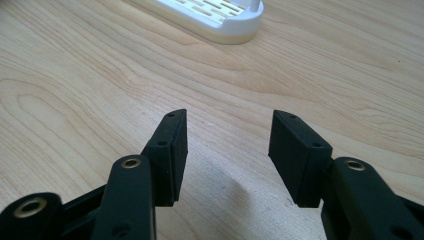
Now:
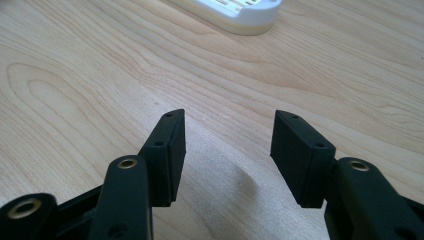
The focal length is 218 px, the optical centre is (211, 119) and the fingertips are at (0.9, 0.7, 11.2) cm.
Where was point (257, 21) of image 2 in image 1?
[240, 31]
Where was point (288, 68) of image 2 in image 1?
[271, 75]
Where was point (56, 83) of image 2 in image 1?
[46, 96]
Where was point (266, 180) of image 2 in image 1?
[249, 184]
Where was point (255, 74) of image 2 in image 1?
[239, 82]
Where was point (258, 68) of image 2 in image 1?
[242, 76]
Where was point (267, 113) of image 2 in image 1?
[251, 119]
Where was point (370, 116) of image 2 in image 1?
[349, 118]
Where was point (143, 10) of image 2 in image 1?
[130, 23]
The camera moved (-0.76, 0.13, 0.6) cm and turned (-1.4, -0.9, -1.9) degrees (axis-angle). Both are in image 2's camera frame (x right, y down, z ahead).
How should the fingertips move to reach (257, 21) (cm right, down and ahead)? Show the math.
Match in image 1: (240, 31)
Lens distortion: small
Without the rotation = (240, 31) rotated by (1.4, 0.9, 1.9) degrees = (247, 26)
Shift in x = 247 − 257 = -10 px
Pixels from centre = 247 − 211 = 36 px
Depth = (focal length × move right − pixels from centre × move ahead) / shift = (218 × (-0.76) − 36 × 0.6) / (-10) = (-165.68 − 21.6) / (-10) = -187.28 / (-10) = 18.7 cm
Right of the camera = (x − centre x) × depth / focal length = (257 − 211) × 18.7 / 218 = 3.9 cm
Down from the camera = (y − centre y) × depth / focal length = (21 − 119) × 18.7 / 218 = -8.4 cm
Offset = (right, down, depth) − fingertips = (3.9, -8.4, 18.7) − (0.9, 0.7, 11.2) = (3.0, -9.1, 7.5) cm
If I closed now, would that point be between the fingertips? no
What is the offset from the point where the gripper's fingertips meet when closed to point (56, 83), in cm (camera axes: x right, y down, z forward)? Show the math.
Match in image 1: (46, 96)
Lens distortion: small
Without the rotation = (46, 96) rotated by (1.4, 0.9, 1.9) degrees = (52, 86)
Shift in x = 52 − 56 = -4 px, too small to triangulate
Depth by eye ≈ 14.1 cm
Right of the camera = (x − centre x) × depth / focal length = (56 − 211) × 14.1 / 218 = -10.0 cm
Down from the camera = (y − centre y) × depth / focal length = (83 − 119) × 14.1 / 218 = -2.3 cm
Offset = (right, down, depth) − fingertips = (-10.0, -2.3, 14.1) − (0.9, 0.7, 11.2) = (-10.9, -3.0, 2.9) cm
If I closed now, would that point be between the fingertips? no
